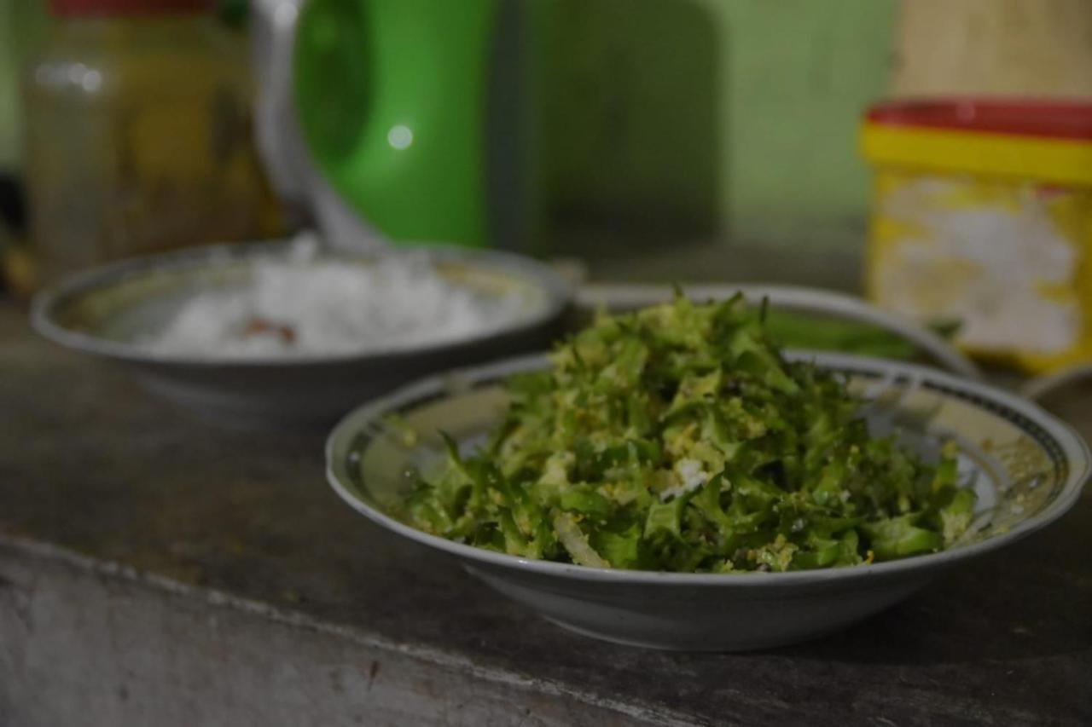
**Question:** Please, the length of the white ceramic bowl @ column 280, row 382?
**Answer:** 19.6 cm.

